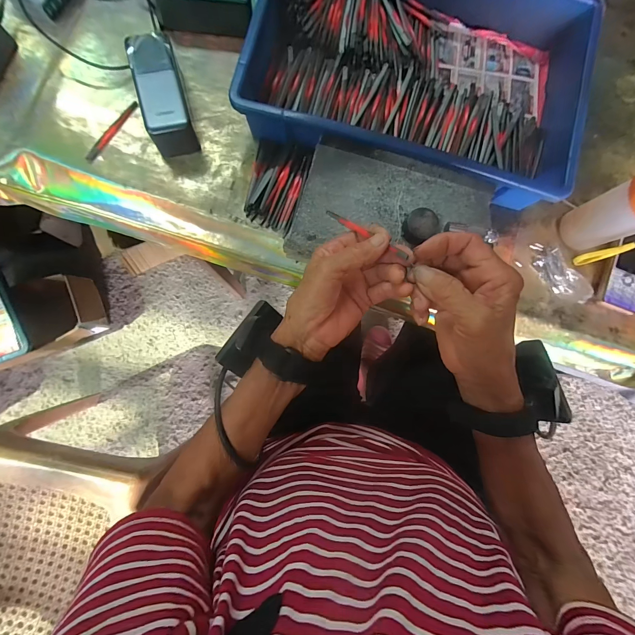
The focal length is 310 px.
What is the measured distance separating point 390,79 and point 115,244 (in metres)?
0.707

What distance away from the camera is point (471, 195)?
38.5 centimetres

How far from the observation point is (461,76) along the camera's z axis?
0.456 m

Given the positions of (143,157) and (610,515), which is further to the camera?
(610,515)

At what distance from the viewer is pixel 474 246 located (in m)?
0.224

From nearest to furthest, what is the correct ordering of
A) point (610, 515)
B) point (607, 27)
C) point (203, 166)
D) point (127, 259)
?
point (203, 166)
point (607, 27)
point (127, 259)
point (610, 515)

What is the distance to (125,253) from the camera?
76.8 centimetres

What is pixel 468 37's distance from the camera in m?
0.459

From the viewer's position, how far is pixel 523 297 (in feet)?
1.434

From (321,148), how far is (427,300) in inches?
9.83

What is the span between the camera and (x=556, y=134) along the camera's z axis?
40.8cm

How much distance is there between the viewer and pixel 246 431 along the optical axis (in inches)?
10.41

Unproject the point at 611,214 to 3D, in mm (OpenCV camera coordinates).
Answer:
(377, -132, 398)

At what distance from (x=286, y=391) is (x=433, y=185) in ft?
1.007

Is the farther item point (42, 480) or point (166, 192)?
point (42, 480)

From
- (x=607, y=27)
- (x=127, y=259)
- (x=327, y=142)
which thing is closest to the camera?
(x=327, y=142)

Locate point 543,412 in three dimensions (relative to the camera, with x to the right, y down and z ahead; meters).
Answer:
(0.181, 0.076, 0.248)

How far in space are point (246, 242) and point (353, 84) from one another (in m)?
0.254

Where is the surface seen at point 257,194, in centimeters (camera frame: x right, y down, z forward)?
(-7.8, -16.1, 40.5)

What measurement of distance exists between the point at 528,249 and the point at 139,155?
55.3cm

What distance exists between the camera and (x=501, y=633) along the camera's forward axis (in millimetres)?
170

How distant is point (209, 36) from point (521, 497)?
65.4cm

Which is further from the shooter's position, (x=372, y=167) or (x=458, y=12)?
(x=458, y=12)
